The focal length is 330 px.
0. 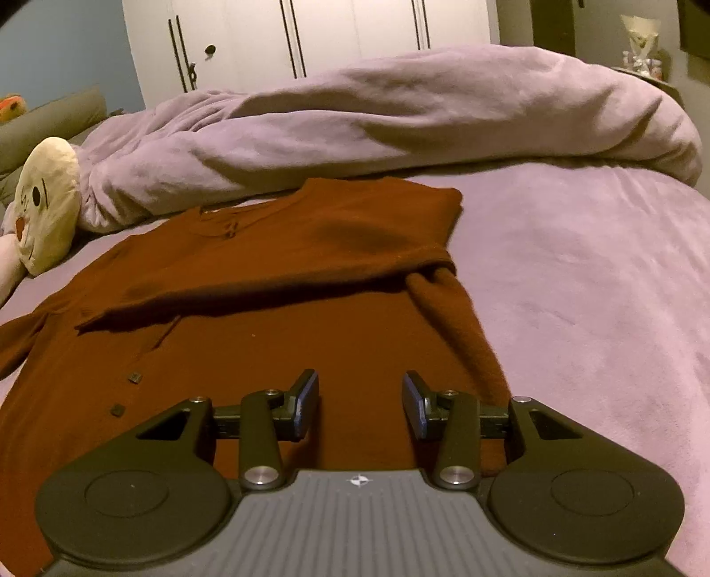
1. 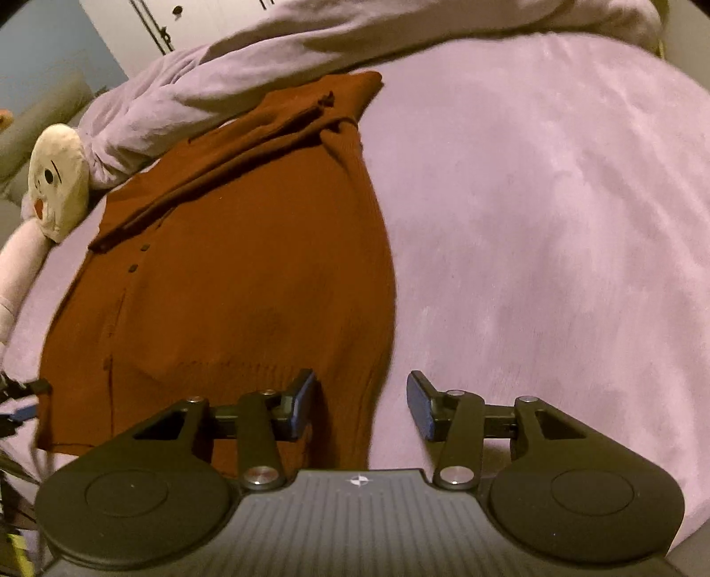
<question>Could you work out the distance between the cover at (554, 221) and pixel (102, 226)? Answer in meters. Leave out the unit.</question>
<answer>0.553</answer>
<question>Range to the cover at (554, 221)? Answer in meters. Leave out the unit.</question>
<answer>0.153</answer>
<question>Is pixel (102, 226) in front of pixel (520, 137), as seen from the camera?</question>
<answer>No.</answer>
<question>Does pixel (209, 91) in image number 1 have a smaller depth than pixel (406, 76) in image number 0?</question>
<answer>No.</answer>
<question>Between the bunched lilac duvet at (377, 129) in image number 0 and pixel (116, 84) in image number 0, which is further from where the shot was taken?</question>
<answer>pixel (116, 84) in image number 0</answer>
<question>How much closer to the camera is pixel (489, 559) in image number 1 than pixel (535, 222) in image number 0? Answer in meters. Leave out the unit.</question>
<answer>0.246</answer>
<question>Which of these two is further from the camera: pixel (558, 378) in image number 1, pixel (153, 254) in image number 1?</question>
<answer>pixel (153, 254) in image number 1</answer>
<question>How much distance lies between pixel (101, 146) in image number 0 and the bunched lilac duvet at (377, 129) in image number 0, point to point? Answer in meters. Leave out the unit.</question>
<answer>0.858</answer>
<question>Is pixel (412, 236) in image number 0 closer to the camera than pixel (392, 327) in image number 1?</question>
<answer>No.</answer>
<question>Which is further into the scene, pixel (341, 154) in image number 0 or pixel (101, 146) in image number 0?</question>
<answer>pixel (101, 146) in image number 0</answer>
